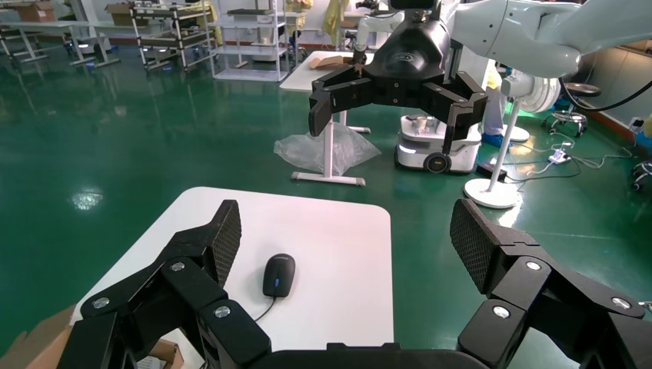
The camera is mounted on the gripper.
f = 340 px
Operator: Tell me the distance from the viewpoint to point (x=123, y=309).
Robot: 91 mm.
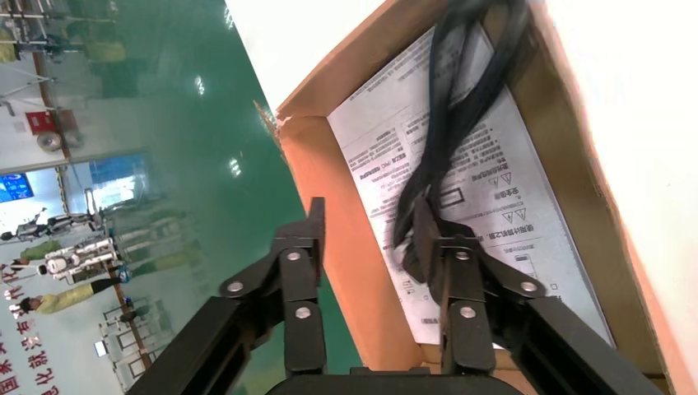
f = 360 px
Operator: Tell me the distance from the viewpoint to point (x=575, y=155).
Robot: 181 mm.
